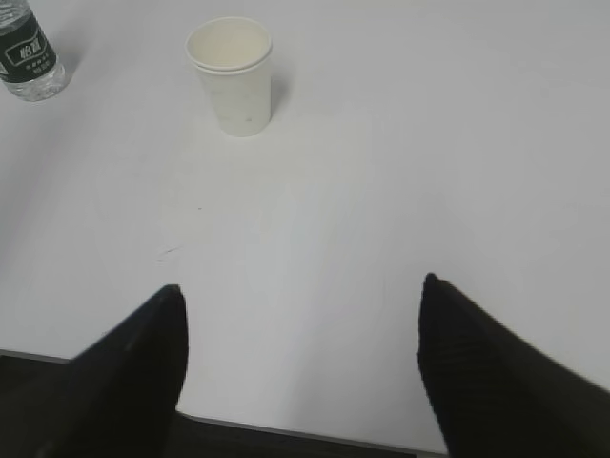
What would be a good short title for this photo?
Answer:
Cup and bottle on a table
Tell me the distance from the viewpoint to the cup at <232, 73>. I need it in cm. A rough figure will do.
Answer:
38 cm
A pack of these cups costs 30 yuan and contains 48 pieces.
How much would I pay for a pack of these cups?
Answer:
30 yuan
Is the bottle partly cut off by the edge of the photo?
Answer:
Yes, only the lower part of the bottle is in view.
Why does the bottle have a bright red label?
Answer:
The label on the bottle isn't red; it's dark green with white writing.
